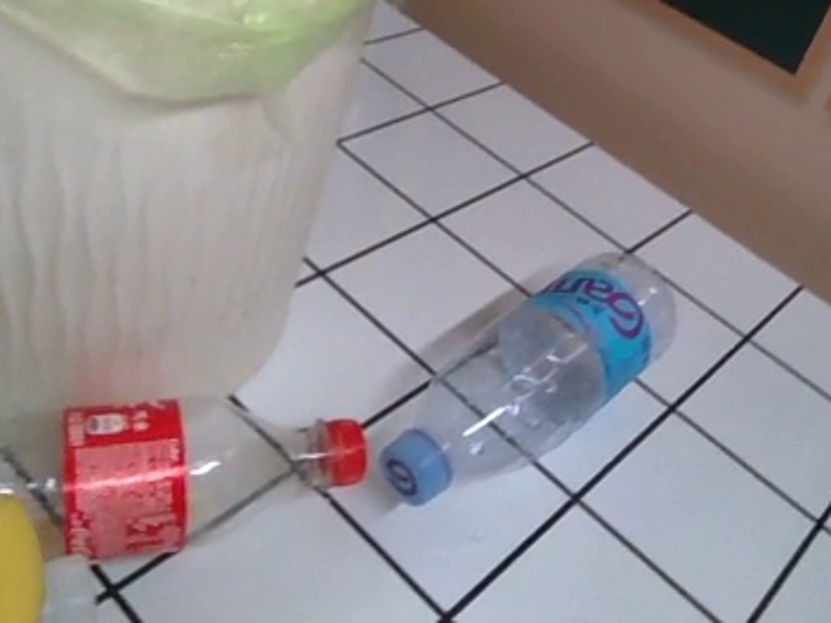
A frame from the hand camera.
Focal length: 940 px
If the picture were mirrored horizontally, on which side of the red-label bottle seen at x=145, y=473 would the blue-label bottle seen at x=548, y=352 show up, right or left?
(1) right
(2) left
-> 2
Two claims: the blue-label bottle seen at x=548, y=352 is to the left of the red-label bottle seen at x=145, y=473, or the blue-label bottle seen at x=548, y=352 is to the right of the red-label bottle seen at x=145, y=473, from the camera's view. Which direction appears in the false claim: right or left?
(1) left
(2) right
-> 1
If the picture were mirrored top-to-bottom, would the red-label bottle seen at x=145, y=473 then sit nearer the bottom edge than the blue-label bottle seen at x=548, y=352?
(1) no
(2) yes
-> 1
